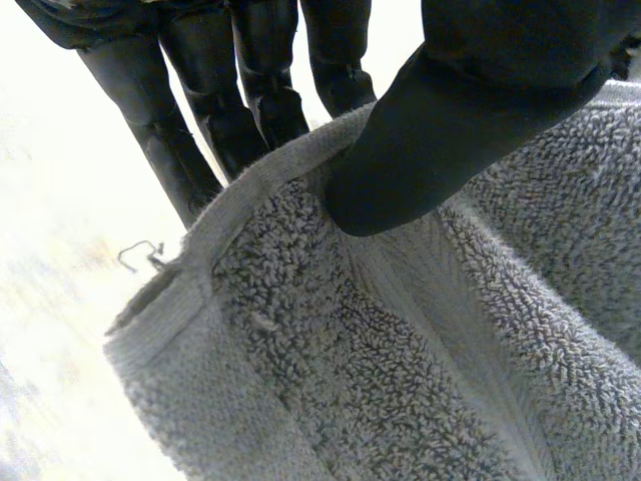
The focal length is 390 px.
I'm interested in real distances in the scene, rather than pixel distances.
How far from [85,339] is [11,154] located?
31.9 cm

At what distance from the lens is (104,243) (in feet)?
2.165

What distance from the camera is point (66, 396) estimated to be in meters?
0.630

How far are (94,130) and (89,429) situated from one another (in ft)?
1.630

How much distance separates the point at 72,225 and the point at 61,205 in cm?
3.7

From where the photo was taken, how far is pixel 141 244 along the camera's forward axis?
67.9 cm

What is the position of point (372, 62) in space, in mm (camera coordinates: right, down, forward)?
(105, -376, 812)

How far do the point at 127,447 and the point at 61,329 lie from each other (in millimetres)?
226

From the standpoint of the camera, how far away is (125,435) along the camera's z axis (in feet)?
2.143

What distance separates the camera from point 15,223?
0.621 m

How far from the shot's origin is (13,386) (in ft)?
1.994

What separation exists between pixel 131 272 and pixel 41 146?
0.248 meters

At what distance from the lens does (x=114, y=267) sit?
0.663 meters

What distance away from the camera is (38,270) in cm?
62.7

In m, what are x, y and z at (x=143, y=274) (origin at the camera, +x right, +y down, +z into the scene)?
(-0.306, 0.052, 0.674)

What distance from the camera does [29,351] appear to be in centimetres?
61.7

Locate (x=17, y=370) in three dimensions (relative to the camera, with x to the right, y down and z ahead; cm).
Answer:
(-47.6, 19.8, 61.0)
